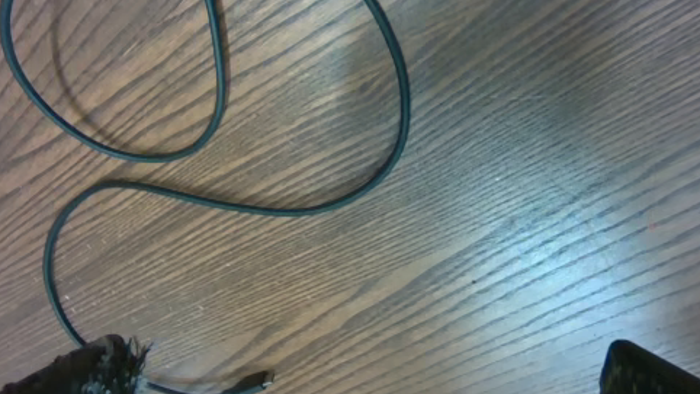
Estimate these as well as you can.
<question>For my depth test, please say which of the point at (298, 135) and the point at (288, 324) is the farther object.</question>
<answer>point at (288, 324)</answer>
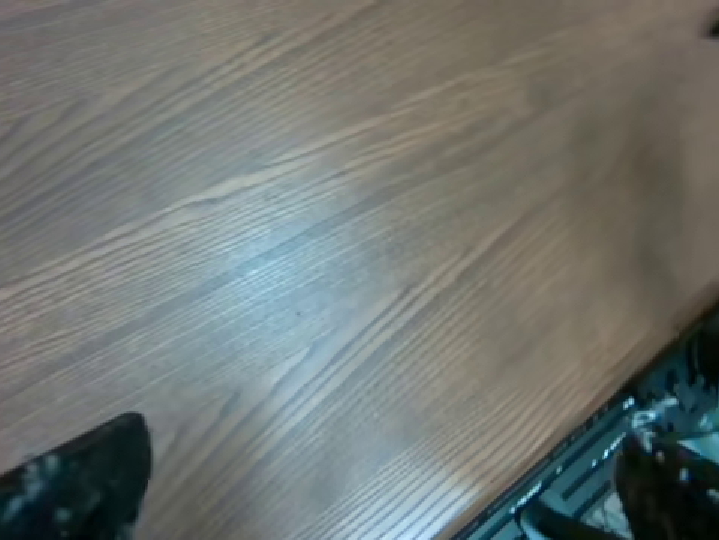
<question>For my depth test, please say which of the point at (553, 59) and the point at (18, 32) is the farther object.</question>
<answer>point at (553, 59)</answer>
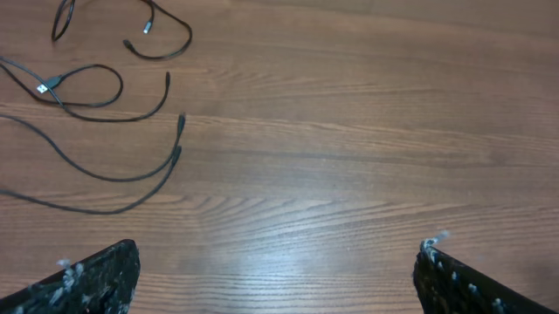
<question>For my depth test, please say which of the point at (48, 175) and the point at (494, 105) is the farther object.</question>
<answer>point at (494, 105)</answer>
